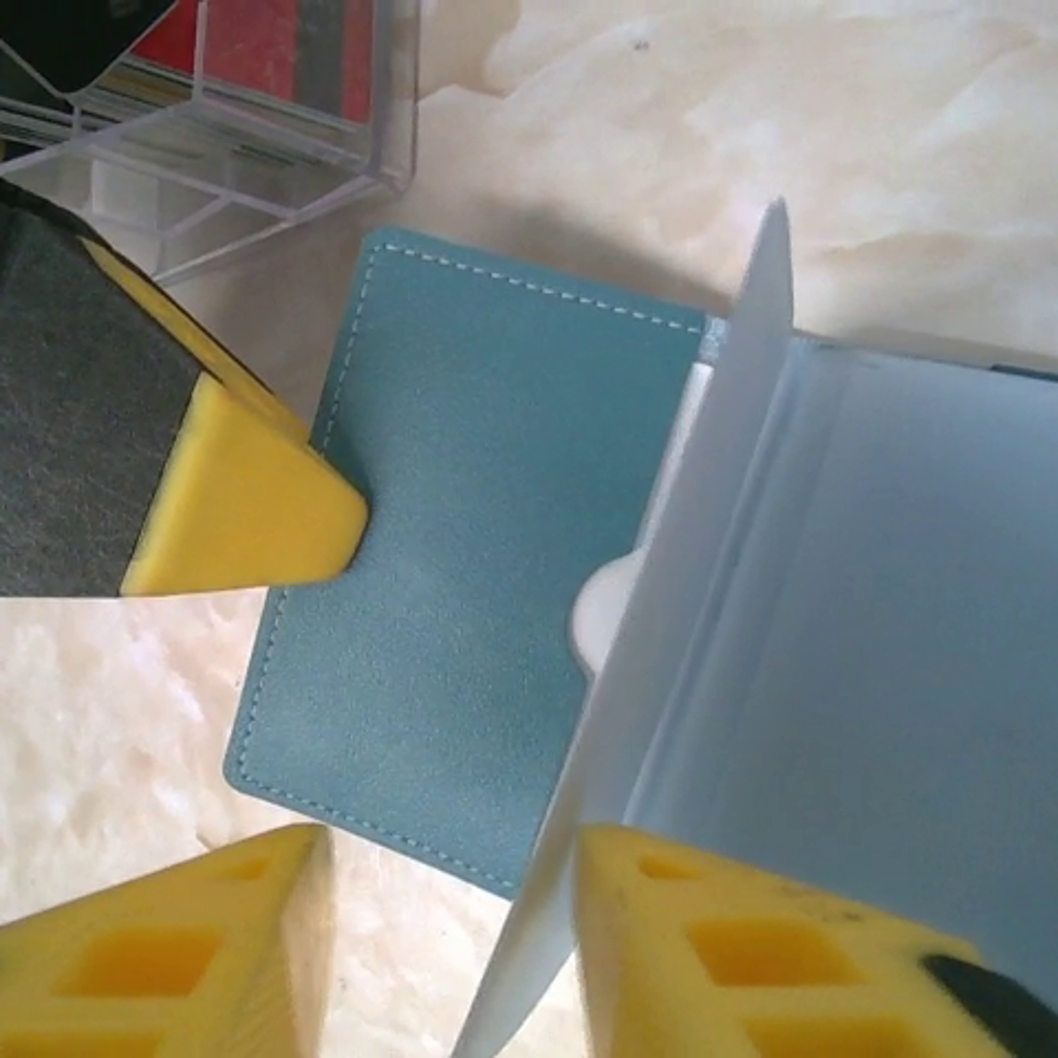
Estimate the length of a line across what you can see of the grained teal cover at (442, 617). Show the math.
Real span ≈ 9.8 cm
Opposite edges: (381, 842), (538, 270)
Apparent span = √((538 − 381)² + (842 − 270)²) = 593 px
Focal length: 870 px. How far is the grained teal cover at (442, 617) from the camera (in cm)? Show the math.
Distance = focal length × real span ÷ apparent span = 870 × 9.8 ÷ 593 = 14.4 cm
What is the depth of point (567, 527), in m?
0.138
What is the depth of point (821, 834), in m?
0.128
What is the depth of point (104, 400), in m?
0.122
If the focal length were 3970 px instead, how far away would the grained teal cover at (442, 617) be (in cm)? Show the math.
Distance = focal length × real span ÷ apparent span = 3970 × 9.8 ÷ 593 = 65.6 cm
